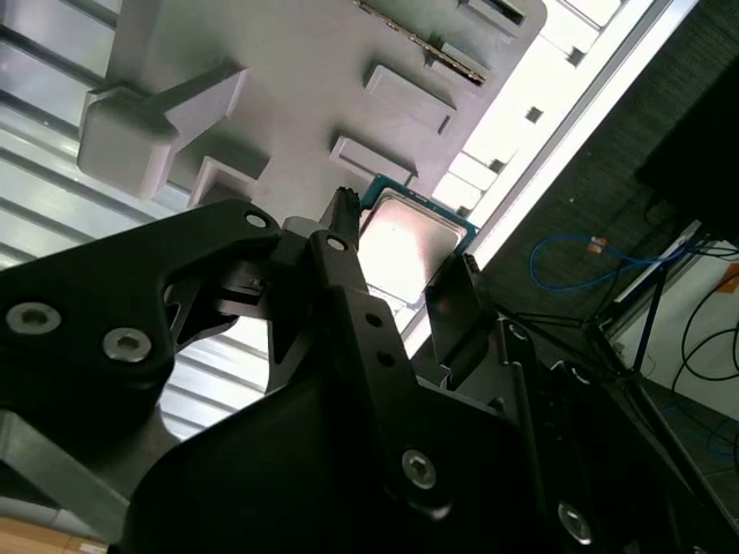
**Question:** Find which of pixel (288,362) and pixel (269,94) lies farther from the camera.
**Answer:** pixel (269,94)

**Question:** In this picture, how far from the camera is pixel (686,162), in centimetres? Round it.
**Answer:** 110cm

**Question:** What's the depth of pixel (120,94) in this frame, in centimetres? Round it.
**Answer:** 27cm

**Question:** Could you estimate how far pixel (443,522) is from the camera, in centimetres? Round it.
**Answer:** 6cm

